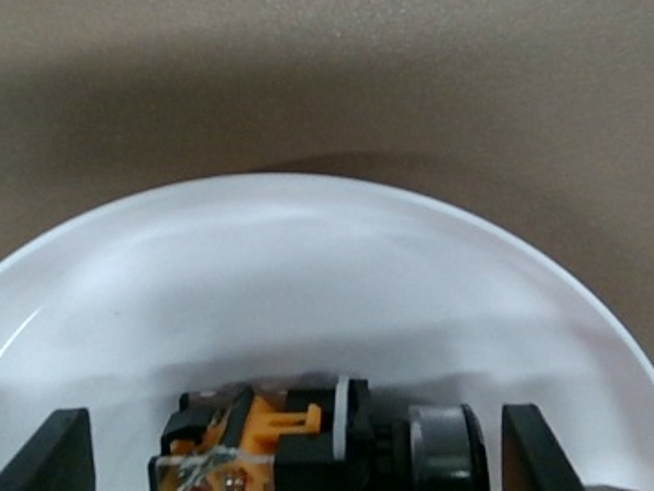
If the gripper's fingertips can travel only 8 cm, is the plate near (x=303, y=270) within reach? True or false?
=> true
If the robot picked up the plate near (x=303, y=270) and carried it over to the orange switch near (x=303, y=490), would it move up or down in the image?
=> down
